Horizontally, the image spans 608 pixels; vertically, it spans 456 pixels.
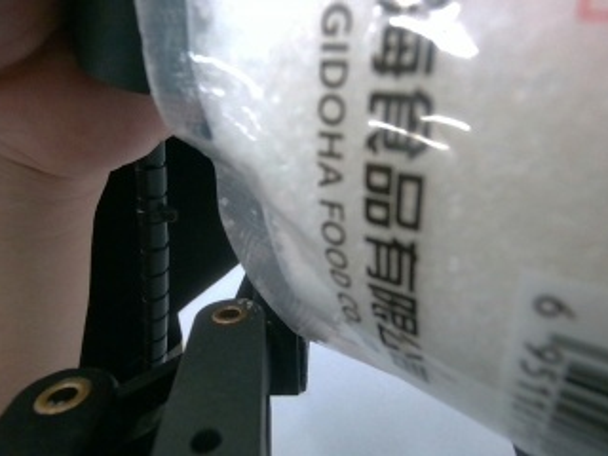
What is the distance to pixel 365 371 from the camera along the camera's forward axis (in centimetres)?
27.0

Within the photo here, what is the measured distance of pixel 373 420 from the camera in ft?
0.801

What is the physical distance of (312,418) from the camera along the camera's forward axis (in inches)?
10.59

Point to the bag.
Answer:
(504, 190)

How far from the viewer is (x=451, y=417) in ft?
0.723

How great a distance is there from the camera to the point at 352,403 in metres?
0.260

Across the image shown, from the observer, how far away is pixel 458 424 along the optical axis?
0.706 ft

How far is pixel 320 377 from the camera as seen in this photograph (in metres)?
0.288

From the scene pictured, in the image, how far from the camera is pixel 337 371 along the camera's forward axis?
0.282 metres
